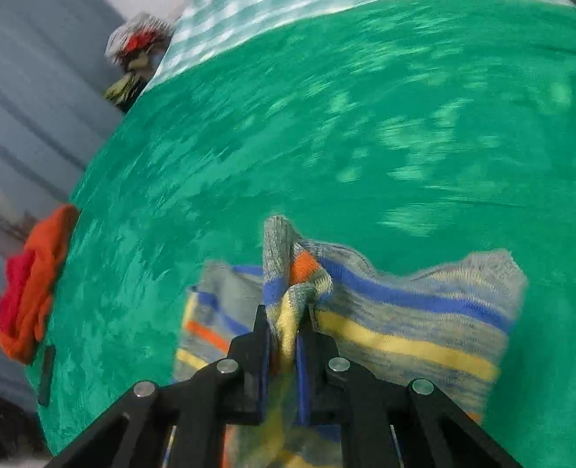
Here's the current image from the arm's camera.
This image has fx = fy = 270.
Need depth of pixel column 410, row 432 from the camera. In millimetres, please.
55 mm

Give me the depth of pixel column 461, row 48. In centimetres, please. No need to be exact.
24 cm

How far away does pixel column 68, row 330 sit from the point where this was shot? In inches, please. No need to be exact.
14 in

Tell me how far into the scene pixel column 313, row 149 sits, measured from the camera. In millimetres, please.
267 mm

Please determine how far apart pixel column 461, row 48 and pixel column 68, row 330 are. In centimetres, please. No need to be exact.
79 cm

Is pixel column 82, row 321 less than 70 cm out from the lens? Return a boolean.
true

